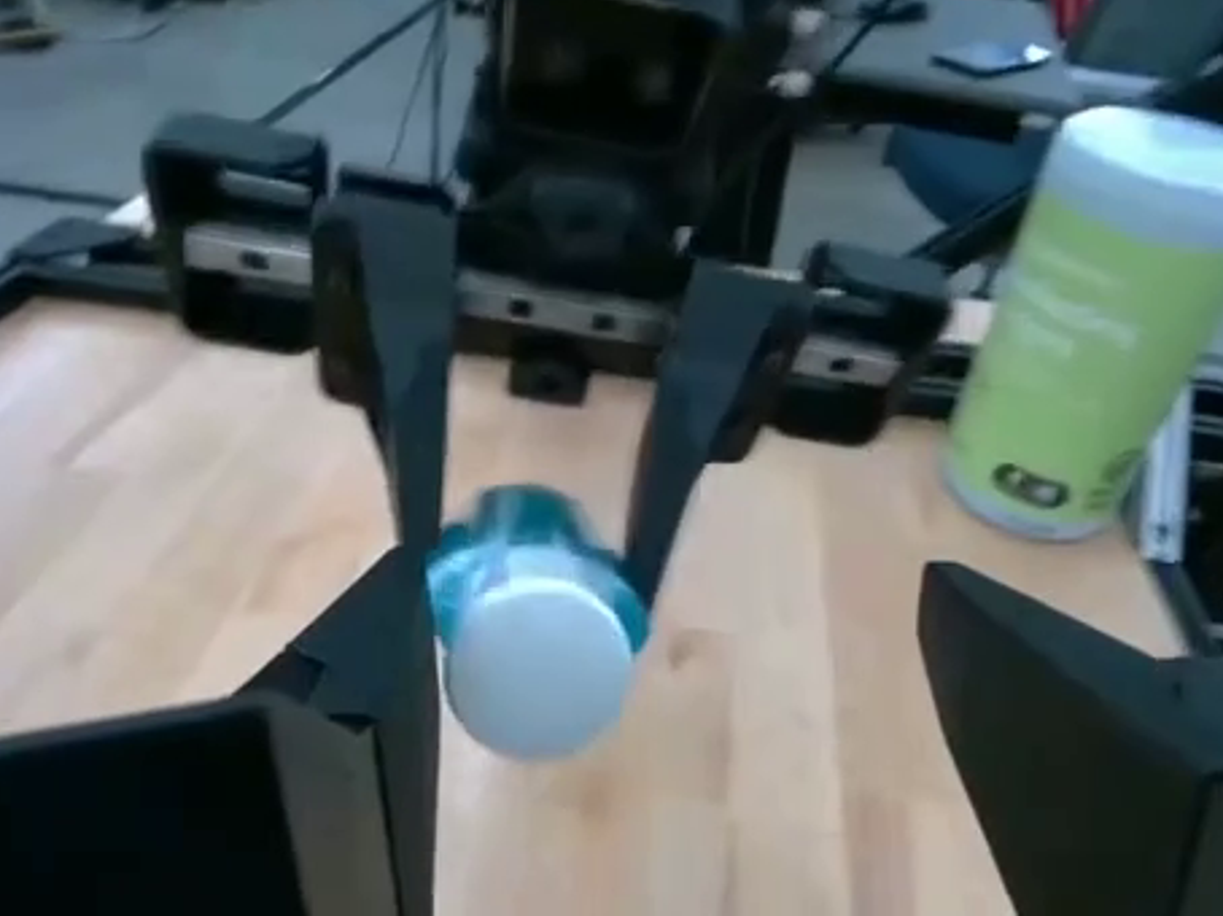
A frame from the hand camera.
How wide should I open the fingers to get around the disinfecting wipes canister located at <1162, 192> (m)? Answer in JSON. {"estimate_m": 0.101}
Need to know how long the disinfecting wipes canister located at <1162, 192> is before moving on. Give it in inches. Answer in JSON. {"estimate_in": 9.0}
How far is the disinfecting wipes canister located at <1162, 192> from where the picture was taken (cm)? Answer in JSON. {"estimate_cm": 38.6}
